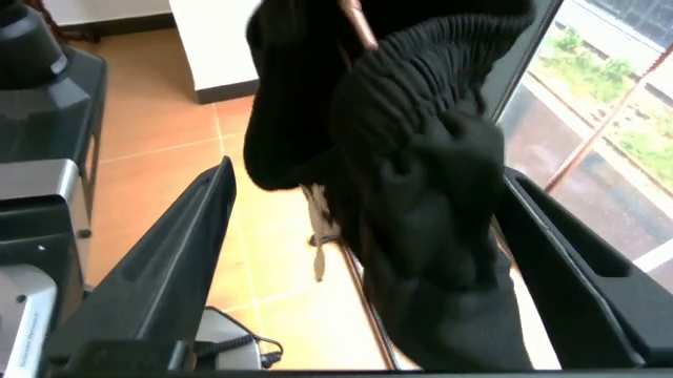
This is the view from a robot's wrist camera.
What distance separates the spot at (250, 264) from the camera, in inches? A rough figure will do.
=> Close to 44 in.
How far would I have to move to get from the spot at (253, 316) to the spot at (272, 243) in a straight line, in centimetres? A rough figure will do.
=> Approximately 25 cm.
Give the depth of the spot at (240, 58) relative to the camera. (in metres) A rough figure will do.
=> Roughly 1.50 m from the viewpoint.
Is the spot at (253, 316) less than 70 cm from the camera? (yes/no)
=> No
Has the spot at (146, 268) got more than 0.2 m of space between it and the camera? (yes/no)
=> No
